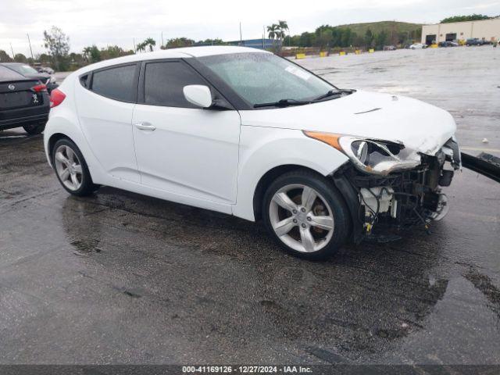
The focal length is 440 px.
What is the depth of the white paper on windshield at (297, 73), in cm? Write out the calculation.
Endpoints: (286, 66), (310, 78)
True size ≈ 26.8 cm
Size in pixels = √((310 − 286)² + (78 − 66)²) = 27 px
Distance from the camera = focal length × true size / size in pixels = 440 × 26.8 / 27 = 436.7 cm
